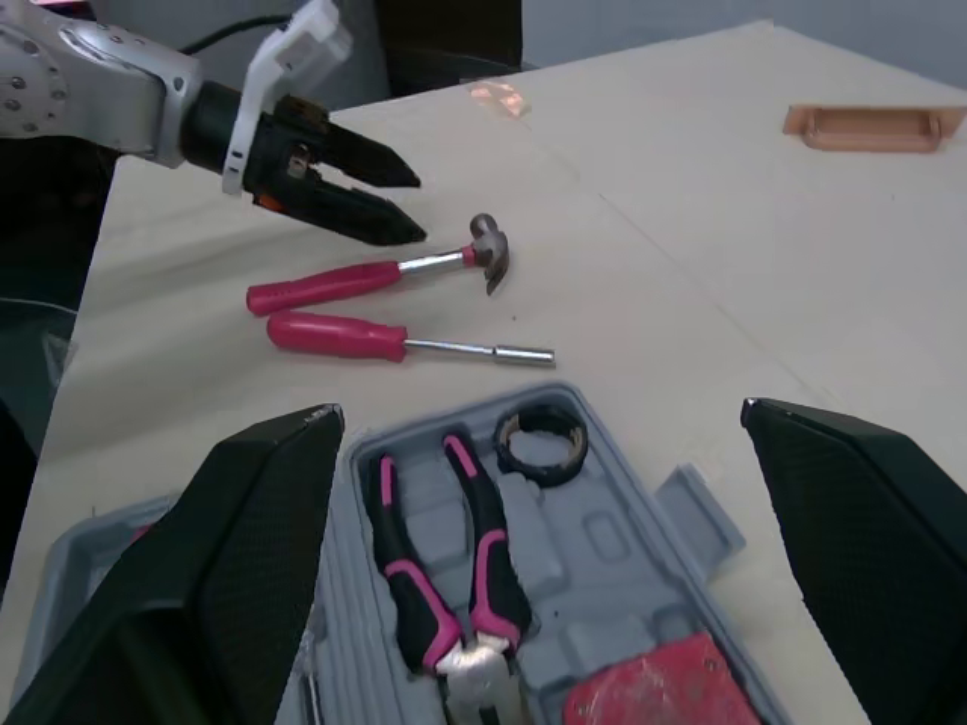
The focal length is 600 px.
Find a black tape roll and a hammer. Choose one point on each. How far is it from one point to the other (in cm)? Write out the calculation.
Black tape roll: at (535, 419), depth ≈ 29.0 cm
Hammer: at (488, 252), depth ≈ 40.2 cm
Difference across the image ≈ 10.4 cm
Depth difference = 40.2 - 29.0 = 11.2 cm
Distance = √(difference across the image² + depth difference²) = √(10.4² + 11.2²) = 15.3 cm
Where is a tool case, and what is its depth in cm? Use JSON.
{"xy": [615, 559], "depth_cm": 23.6}
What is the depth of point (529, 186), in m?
0.493
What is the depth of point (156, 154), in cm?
33.3
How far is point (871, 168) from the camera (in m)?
0.470
